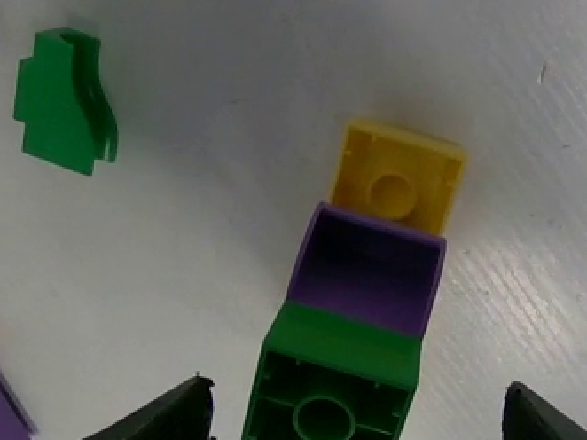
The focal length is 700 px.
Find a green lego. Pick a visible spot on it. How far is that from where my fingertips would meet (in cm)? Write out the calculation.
Where the fingertips would meet: pixel (354, 394), depth ≈ 14.9 cm
Green lego: pixel (62, 110), depth ≈ 17.8 cm
Forward = object depth - fingertip depth = 17.8 - 14.9 = 2.9 cm
Right of the fingertips ≈ -7.6 cm
Down from the fingertips ≈ -6.9 cm
Distance = √(forward² + right² + down²) = √(2.9² + (-7.6)² + (-6.9)²) = 10.7 cm
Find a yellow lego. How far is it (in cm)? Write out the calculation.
Pixel: (398, 174)
Opposite edges: (341, 159), (454, 192)
Apparent span = √((454 - 341)² + (192 - 159)²) = 118 px
Physical span ≈ 3.0 cm
Depth = focal length · physical span / apparent span = 700 · 3.0 / 118 = 17.8 cm
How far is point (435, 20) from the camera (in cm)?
17.1
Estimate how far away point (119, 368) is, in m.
0.23
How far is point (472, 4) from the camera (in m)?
0.17
